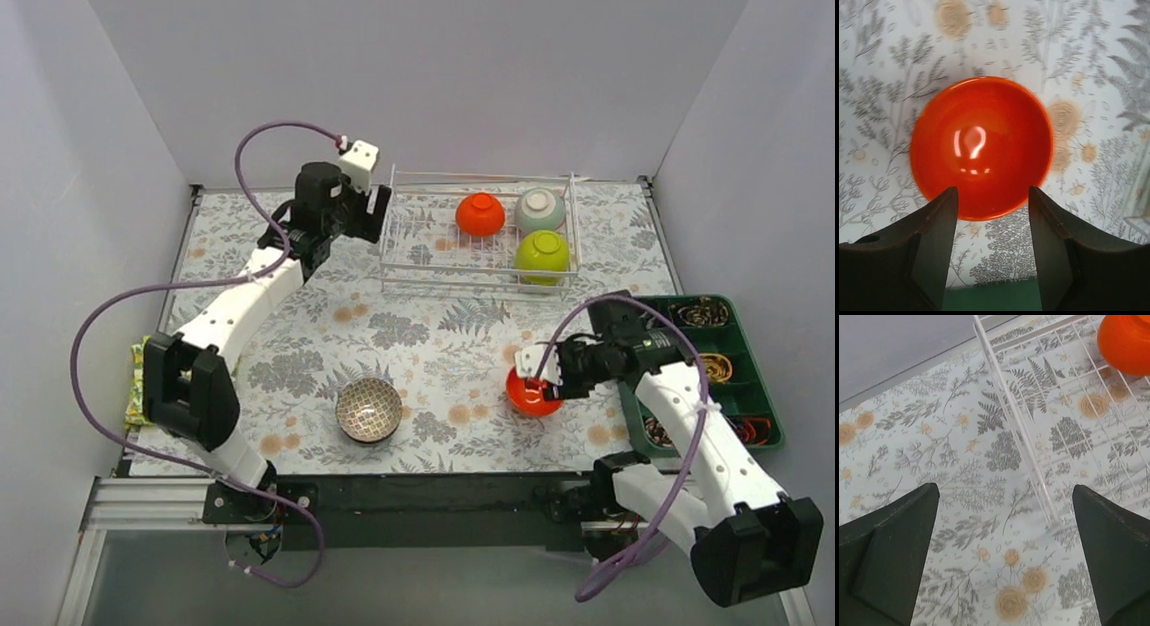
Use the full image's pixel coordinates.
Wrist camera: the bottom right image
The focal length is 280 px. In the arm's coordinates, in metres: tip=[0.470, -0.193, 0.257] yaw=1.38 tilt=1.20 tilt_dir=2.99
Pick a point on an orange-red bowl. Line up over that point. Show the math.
Orange-red bowl: pixel (1144, 333)
Spot straight below the gripper: (1024, 526)
Offset right in the image ≈ 0.146 m
Offset up in the image ≈ 0.208 m
Image right, in the arm's axes = (cos(yaw), sin(yaw)) = (cos(1.38), sin(1.38)) = (0.190, 0.982)
Image up, in the arm's axes = (-sin(yaw), cos(yaw)) = (-0.982, 0.190)
Move = offset right × image right + offset up × image up = 0.146 × (0.190, 0.982) + 0.208 × (-0.982, 0.190) = (-0.177, 0.183) m
Goal = tip + move = (0.470, -0.193) + (-0.177, 0.183) = (0.293, -0.010) m
Length of the move = √((-0.177)² + 0.183²) = 0.255 m
Lined up already (within 0.02 m)? 0.255 ≥ 0.02, so no
